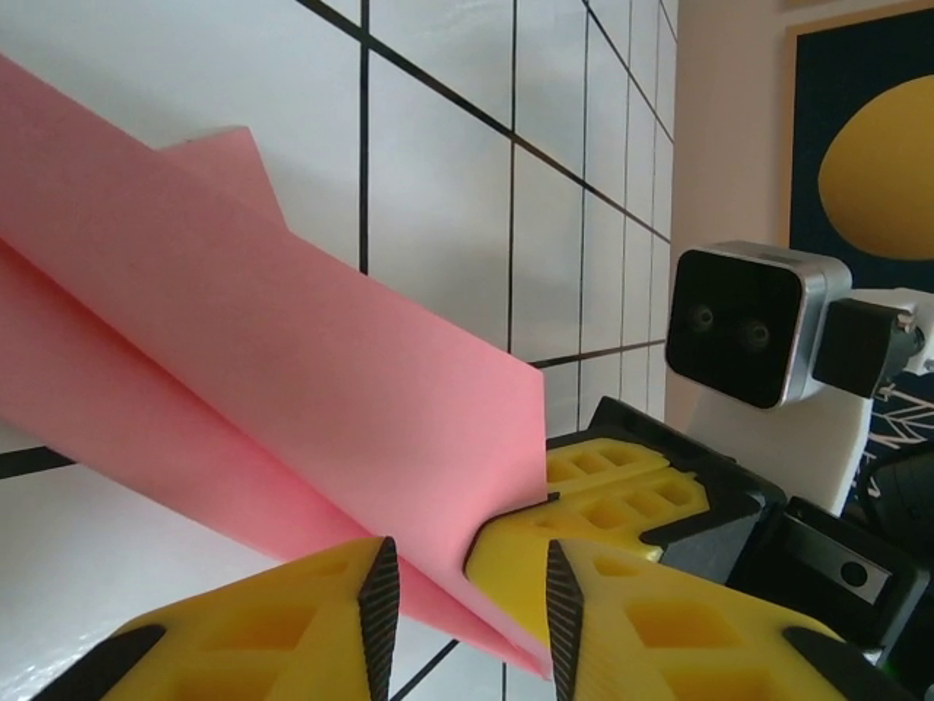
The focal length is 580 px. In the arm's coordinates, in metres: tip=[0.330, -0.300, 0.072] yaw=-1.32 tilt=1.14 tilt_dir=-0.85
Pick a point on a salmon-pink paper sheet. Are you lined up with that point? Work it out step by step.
Salmon-pink paper sheet: at (406, 424)
Where the gripper would land if lowered vertically: (228, 513)
Offset right in the picture ≈ 0.012 m
Offset up in the picture ≈ 0.020 m
Picture right, in the arm's axes = (cos(yaw), sin(yaw)) = (cos(-1.32), sin(-1.32)) = (0.248, -0.969)
Picture up, in the arm's axes = (-sin(yaw), cos(yaw)) = (0.969, 0.248)
Move = offset right × picture right + offset up × picture up = 0.012 × (0.248, -0.969) + 0.020 × (0.969, 0.248) = (0.022, -0.007) m
New position = tip + move = (0.330, -0.300) + (0.022, -0.007) = (0.352, -0.307) m
Length of the move = √(0.022² + (-0.007)²) = 0.023 m
Lined up (within 0.02 m)? 0.023 ≥ 0.02, so no
